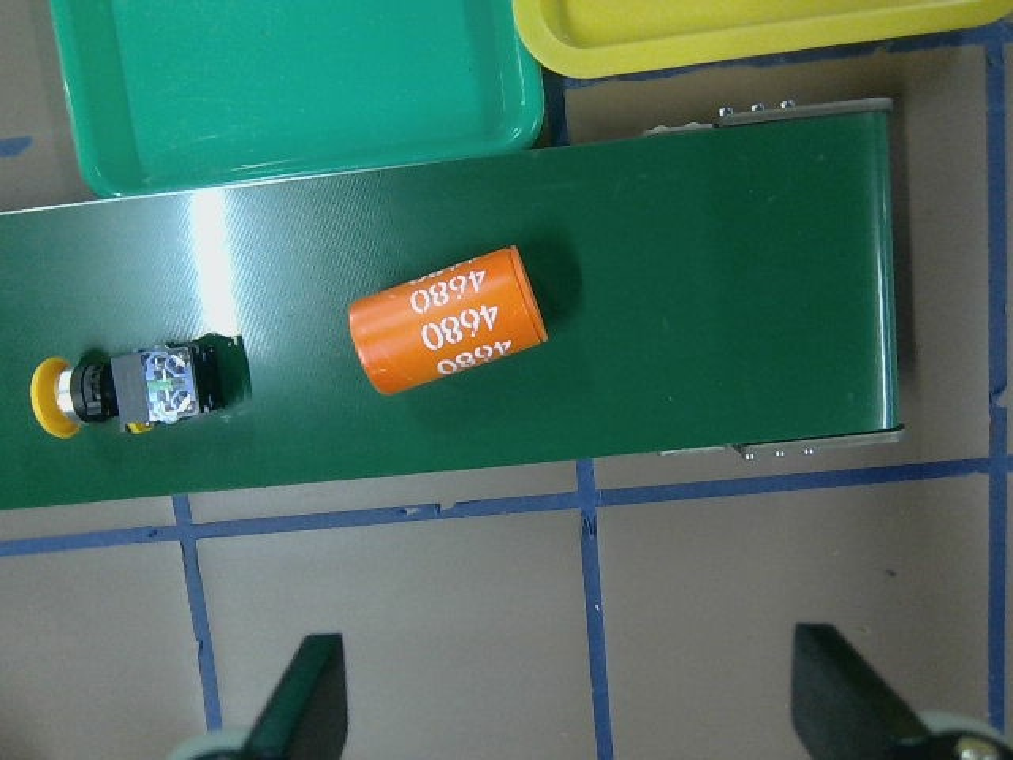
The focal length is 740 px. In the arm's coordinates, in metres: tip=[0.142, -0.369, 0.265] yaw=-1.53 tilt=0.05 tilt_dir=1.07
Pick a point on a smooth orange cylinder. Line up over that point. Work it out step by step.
Smooth orange cylinder: pixel (448, 323)
Where the gripper would land: (553, 463)
Error right in the image ~ -0.044 m
Error up in the image ~ 0.070 m
Image right, in the arm's axes = (cos(yaw), sin(yaw)) = (cos(-1.53), sin(-1.53)) = (0.041, -0.999)
Image up, in the arm's axes = (-sin(yaw), cos(yaw)) = (0.999, 0.041)
Move = error right * image right + error up * image up = -0.044 * (0.041, -0.999) + 0.070 * (0.999, 0.041) = (0.068, 0.047) m
New position = tip + move = (0.142, -0.369) + (0.068, 0.047) = (0.210, -0.322) m
Length of the move = sqrt(0.068**2 + 0.047**2) = 0.083 m
Lined up to begin with (within 0.02 m)? 0.083 >= 0.02, so no
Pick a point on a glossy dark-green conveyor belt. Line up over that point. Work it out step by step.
Glossy dark-green conveyor belt: pixel (711, 285)
Where the gripper would land: (553, 463)
Error right in the image ~ 0.077 m
Error up in the image ~ 0.085 m
Image right, in the arm's axes = (cos(yaw), sin(yaw)) = (cos(-1.53), sin(-1.53)) = (0.041, -0.999)
Image up, in the arm's axes = (-sin(yaw), cos(yaw)) = (0.999, 0.041)
Move = error right * image right + error up * image up = 0.077 * (0.041, -0.999) + 0.085 * (0.999, 0.041) = (0.088, -0.073) m
New position = tip + move = (0.142, -0.369) + (0.088, -0.073) = (0.230, -0.442) m
Length of the move = sqrt(0.088**2 + (-0.073)**2) = 0.114 m
Lined up to begin with (within 0.02 m)? 0.114 >= 0.02, so no
